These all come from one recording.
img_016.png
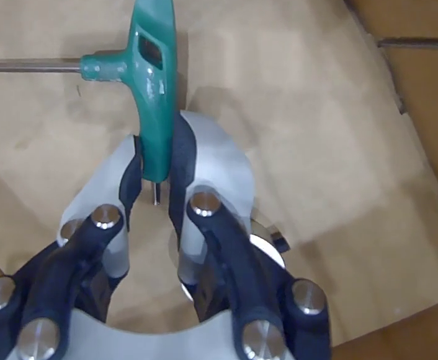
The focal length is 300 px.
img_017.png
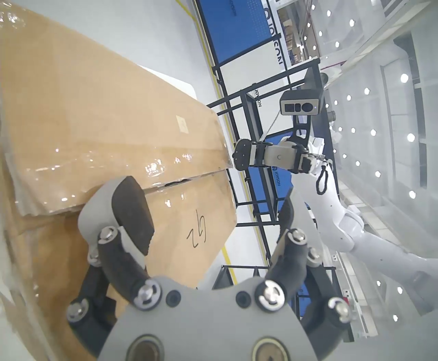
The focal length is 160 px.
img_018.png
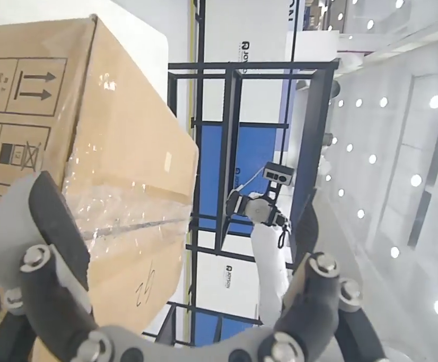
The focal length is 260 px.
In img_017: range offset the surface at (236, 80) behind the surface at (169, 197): 246.3 centimeters.
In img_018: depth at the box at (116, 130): 15.8 centimeters.
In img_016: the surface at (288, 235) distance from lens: 15.6 centimeters.
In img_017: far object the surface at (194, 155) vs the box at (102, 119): The surface at (194, 155).
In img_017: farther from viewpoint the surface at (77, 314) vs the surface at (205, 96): The surface at (205, 96).
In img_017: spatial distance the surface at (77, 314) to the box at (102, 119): 11.2 centimeters.
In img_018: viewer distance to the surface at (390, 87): 483.2 centimeters.
